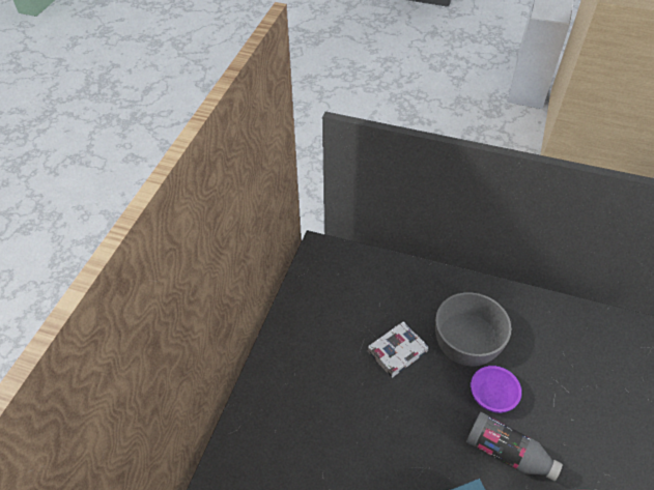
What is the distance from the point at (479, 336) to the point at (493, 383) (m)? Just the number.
0.10
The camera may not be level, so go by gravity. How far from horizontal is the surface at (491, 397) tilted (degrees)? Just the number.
0
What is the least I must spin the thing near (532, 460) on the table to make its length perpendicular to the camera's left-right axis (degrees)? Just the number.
58
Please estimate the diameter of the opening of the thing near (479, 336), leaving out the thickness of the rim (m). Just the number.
0.13
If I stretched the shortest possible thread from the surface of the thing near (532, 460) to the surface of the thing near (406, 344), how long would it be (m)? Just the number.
0.15
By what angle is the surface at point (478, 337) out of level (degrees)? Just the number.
0
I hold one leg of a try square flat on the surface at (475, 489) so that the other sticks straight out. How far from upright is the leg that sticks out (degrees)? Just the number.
0
